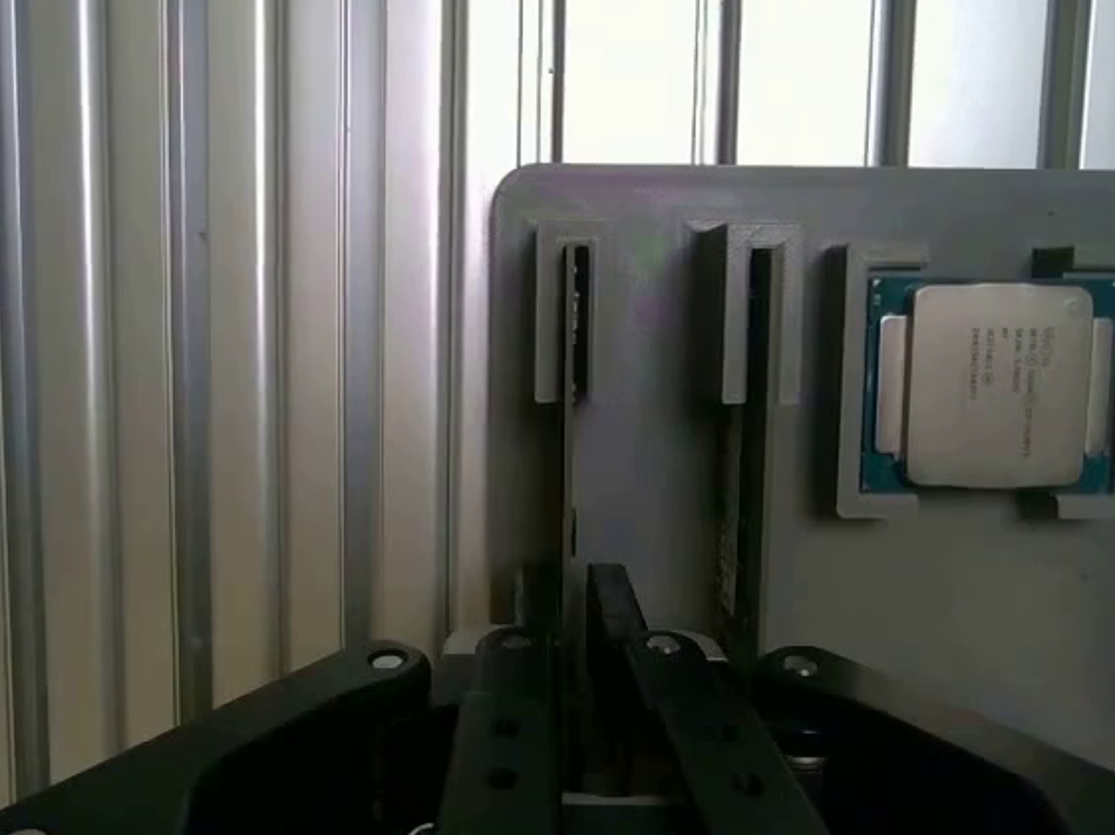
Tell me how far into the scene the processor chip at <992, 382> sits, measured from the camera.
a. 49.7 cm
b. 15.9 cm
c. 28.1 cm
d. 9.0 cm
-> b
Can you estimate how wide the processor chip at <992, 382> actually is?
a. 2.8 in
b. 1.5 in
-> b
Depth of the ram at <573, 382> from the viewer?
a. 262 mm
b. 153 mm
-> b
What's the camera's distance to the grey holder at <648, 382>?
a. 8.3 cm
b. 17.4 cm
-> b
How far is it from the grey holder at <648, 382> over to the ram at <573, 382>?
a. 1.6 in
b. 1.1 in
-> b
